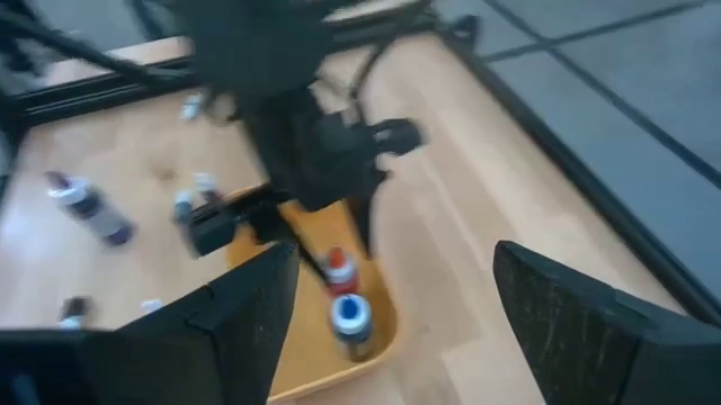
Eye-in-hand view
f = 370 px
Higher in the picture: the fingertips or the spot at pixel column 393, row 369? the fingertips
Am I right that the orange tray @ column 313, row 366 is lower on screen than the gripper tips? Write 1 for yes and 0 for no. 1
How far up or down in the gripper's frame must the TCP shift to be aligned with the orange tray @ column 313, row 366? 209 millimeters down
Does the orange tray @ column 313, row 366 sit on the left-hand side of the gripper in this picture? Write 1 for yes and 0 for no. 1
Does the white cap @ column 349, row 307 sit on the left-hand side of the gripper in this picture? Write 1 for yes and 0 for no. 1
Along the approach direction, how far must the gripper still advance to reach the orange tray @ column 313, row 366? about 173 millimeters
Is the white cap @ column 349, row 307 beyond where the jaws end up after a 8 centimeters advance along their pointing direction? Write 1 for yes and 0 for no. 1
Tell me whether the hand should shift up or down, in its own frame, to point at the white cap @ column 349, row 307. down
